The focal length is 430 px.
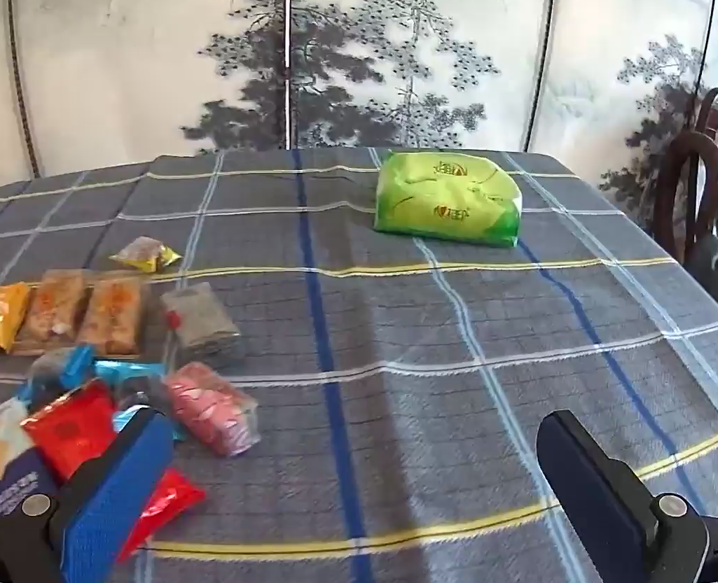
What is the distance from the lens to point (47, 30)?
0.47m

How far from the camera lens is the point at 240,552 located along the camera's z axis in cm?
18.8

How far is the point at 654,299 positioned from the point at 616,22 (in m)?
0.70

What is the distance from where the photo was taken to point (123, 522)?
71 millimetres

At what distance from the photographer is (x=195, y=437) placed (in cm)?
24.4

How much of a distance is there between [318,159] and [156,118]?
28.7 centimetres

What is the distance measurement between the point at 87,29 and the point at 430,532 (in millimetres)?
787

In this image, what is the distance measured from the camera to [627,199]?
939 mm

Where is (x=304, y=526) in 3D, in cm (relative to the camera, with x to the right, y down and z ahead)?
(-2.9, 12.8, 20.8)

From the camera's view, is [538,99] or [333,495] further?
[538,99]

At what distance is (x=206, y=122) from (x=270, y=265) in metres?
0.36

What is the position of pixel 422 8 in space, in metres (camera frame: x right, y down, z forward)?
(0.108, -0.477, 0.609)

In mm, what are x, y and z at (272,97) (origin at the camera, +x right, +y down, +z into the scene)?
(-138, -312, 634)

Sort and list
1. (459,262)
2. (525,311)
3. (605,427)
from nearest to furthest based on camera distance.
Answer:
(605,427) → (525,311) → (459,262)

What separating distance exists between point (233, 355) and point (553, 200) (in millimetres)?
473

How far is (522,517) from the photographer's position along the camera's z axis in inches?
8.82

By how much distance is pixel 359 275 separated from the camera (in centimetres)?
41.1

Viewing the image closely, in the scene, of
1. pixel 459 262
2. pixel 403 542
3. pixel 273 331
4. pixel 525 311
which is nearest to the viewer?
pixel 403 542

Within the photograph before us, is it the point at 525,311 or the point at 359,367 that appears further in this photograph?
the point at 525,311

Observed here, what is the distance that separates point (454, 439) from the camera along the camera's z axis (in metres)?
0.28

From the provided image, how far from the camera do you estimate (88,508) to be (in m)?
0.06

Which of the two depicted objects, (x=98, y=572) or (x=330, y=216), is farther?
(x=330, y=216)

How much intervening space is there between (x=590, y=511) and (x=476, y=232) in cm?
38.6
